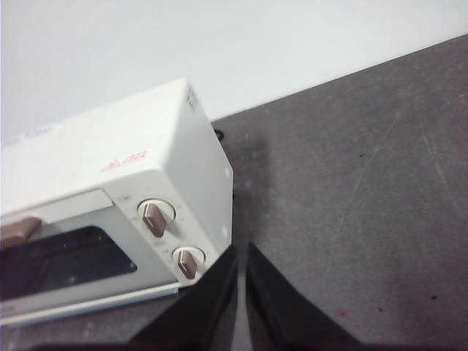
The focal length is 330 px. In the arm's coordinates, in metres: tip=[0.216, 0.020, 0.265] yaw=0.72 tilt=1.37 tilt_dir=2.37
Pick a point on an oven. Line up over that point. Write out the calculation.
Oven: pixel (110, 212)
Spot straight below the gripper: below the picture
Gap right in the picture ≈ -0.162 m
Gap up in the picture ≈ 0.162 m
Picture right, in the arm's axes = (cos(yaw), sin(yaw)) = (cos(0.72), sin(0.72)) = (0.752, 0.659)
Picture up, in the arm's axes = (-sin(yaw), cos(yaw)) = (-0.659, 0.752)
Move = gap right × picture right + gap up × picture up = -0.162 × (0.752, 0.659) + 0.162 × (-0.659, 0.752) = (-0.229, 0.015) m
New position = tip + move = (0.216, 0.020) + (-0.229, 0.015) = (-0.013, 0.035) m
Distance to move = √((-0.229)² + 0.015²) = 0.229 m
Lined up before moving (within 0.02 m)? 0.229 ≥ 0.02, so no
